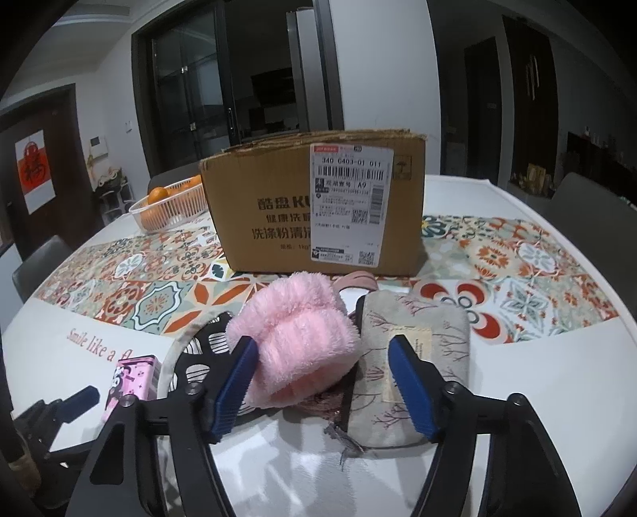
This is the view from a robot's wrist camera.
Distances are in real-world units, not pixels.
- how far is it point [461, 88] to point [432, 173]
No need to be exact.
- 248 cm.
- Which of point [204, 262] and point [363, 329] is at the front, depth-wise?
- Point [363, 329].
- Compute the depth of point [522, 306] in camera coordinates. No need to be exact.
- 20 cm.
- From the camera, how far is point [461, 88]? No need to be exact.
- 225 cm.
